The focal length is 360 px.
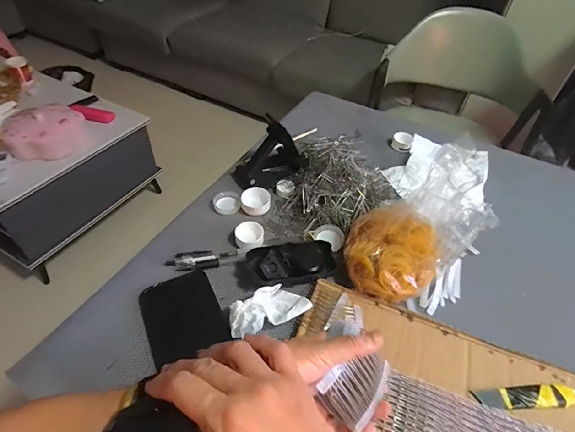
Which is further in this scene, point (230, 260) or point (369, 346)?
point (230, 260)

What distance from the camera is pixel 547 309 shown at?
0.589m

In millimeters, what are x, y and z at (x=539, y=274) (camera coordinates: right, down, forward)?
(428, 100, 615)

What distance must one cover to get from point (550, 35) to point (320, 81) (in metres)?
1.131

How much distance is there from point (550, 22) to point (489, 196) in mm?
1061

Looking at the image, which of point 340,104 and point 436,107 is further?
point 436,107

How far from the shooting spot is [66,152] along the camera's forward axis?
1.166 m

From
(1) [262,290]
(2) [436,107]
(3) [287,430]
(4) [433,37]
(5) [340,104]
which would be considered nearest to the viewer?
(3) [287,430]

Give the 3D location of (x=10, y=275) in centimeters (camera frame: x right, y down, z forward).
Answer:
(-106.1, 22.9, 139.2)

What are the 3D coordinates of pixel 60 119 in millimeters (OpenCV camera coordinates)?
(-714, -303, 1140)

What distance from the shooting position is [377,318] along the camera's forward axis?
1.386ft

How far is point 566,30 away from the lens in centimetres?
128.7

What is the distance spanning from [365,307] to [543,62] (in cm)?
145.5

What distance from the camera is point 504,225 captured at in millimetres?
650

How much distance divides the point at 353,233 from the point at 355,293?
0.263ft

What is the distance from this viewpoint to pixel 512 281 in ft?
2.057

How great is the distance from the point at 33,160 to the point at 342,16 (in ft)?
5.603

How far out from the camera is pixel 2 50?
210.3 centimetres

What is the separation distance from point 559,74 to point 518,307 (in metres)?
1.241

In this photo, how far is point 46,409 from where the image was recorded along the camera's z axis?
0.242 m

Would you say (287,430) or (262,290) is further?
(262,290)

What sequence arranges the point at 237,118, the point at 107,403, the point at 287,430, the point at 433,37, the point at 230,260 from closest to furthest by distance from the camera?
the point at 287,430 < the point at 107,403 < the point at 230,260 < the point at 433,37 < the point at 237,118

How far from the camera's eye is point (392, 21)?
2027 mm
